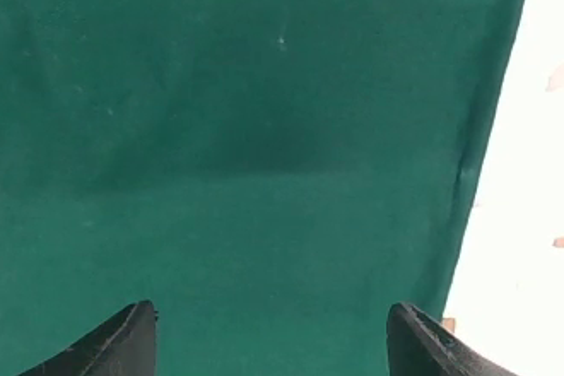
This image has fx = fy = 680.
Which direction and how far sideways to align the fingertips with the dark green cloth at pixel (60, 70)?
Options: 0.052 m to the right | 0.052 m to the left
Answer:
0.052 m to the left
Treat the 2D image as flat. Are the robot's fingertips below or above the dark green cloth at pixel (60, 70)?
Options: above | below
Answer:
below
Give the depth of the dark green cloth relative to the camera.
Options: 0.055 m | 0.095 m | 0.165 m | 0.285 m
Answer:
0.165 m
